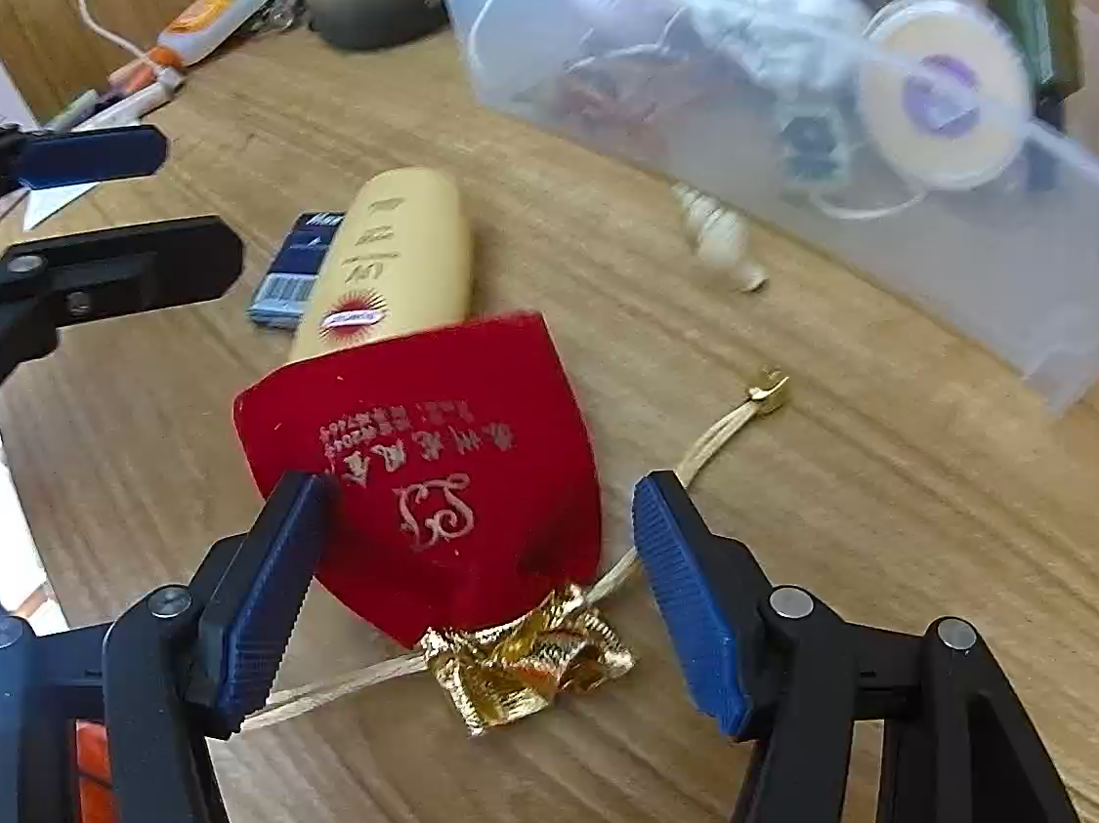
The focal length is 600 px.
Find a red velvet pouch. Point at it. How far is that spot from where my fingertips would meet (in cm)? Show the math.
Where the fingertips would meet: pixel (481, 499), depth ≈ 12.9 cm
Red velvet pouch: pixel (455, 450), depth ≈ 11.5 cm
Ahead = object depth - fingertip depth = 11.5 - 12.9 = -1.4 cm
Right of the fingertips ≈ -0.5 cm
Down from the fingertips ≈ -1.4 cm
Total distance = √(ahead² + right² + down²) = √((-1.4)² + (-0.5)² + (-1.4)²) = 2.0 cm
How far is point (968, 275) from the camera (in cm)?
12.3
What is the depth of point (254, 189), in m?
0.236
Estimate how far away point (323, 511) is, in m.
0.105
